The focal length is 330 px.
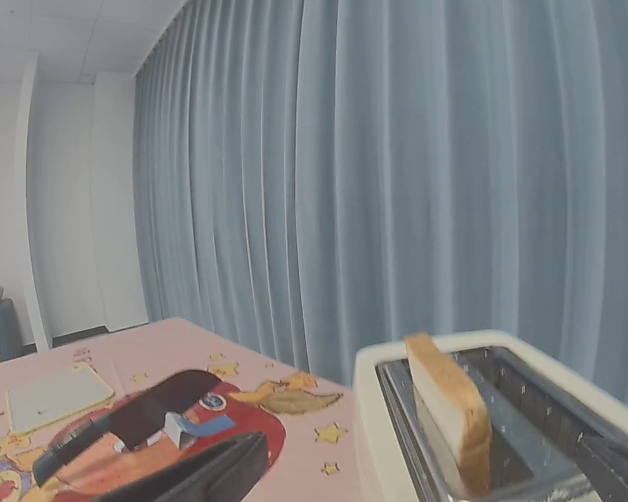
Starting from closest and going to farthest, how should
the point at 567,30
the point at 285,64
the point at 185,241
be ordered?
the point at 567,30 < the point at 285,64 < the point at 185,241

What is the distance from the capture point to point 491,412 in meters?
0.13

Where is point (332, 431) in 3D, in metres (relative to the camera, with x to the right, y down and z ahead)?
(0.013, 0.224, 0.383)

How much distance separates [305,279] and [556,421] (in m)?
1.18

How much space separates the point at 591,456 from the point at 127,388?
0.69 m

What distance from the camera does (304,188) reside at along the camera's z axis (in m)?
1.25

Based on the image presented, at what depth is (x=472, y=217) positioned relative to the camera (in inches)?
30.98

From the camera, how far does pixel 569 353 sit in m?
0.60

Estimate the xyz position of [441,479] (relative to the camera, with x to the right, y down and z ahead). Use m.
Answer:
(0.041, 0.085, 0.098)

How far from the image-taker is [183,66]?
2368 millimetres

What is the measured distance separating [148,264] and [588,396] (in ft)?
12.17

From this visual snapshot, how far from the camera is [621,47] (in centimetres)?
45.5

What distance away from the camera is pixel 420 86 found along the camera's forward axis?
0.89 meters

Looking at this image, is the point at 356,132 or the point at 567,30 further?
the point at 356,132

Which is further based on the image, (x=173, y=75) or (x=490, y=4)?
(x=173, y=75)

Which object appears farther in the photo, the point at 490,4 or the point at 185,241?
the point at 185,241

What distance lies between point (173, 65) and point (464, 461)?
125.50 inches

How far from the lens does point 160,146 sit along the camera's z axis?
279.0 centimetres

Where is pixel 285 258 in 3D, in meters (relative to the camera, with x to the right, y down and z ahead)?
(-0.119, 0.033, 1.427)

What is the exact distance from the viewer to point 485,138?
0.76 m

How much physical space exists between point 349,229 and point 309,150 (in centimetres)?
34.3

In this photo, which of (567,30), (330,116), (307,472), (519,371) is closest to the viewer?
(519,371)

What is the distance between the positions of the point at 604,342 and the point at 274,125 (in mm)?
1413
